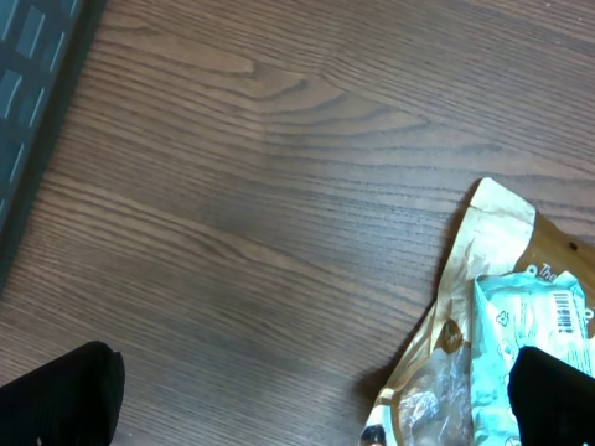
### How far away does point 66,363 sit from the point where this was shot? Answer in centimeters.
Roughly 8.1 cm.

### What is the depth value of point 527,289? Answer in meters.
It's about 0.239 m away.

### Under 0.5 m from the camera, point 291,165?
Yep

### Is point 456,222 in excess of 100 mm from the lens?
Yep

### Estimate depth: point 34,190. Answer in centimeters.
Point 34,190 sits about 29.3 cm away.

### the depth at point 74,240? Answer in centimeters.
Somewhere near 29.8 cm.

